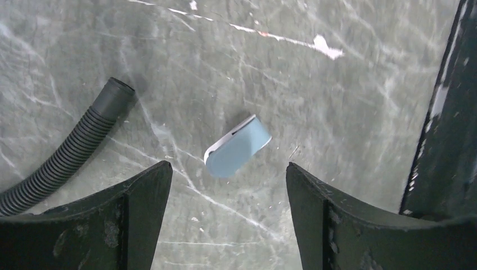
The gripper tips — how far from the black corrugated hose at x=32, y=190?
18.6 cm
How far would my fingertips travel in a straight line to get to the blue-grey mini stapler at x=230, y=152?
4.5 cm
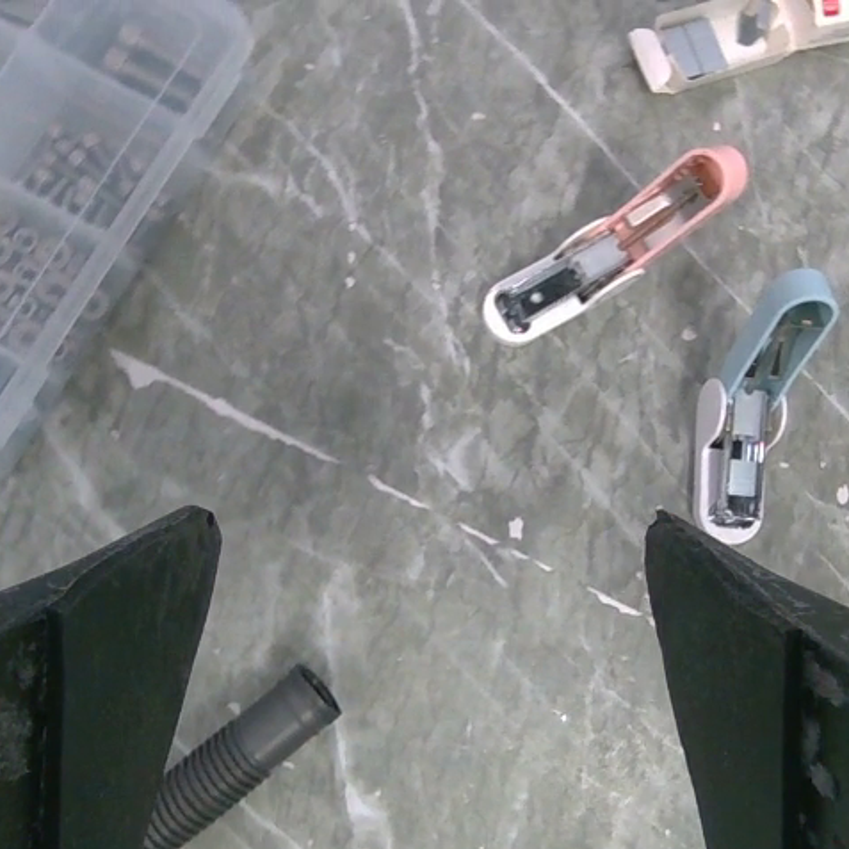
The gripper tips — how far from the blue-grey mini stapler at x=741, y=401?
19.9 cm
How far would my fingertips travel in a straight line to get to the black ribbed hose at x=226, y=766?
17.0 cm
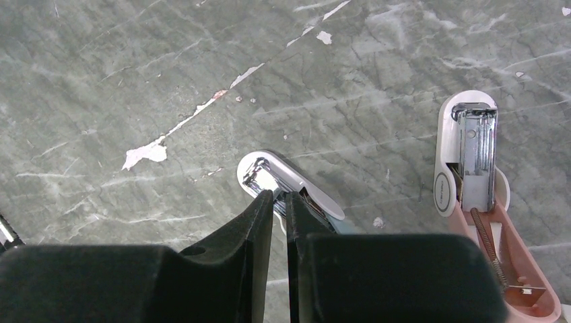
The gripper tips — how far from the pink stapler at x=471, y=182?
9.7 cm
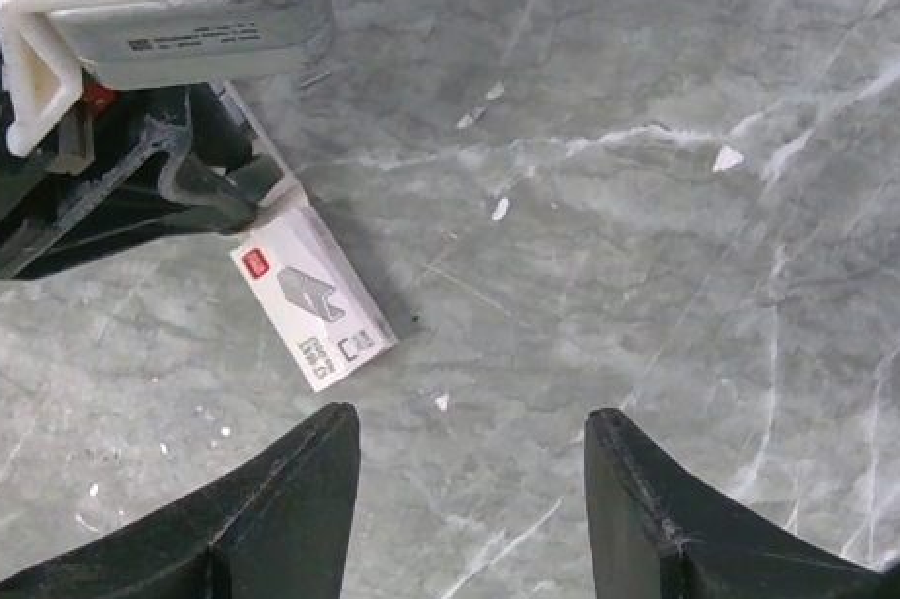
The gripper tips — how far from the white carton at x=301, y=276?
13.6 cm
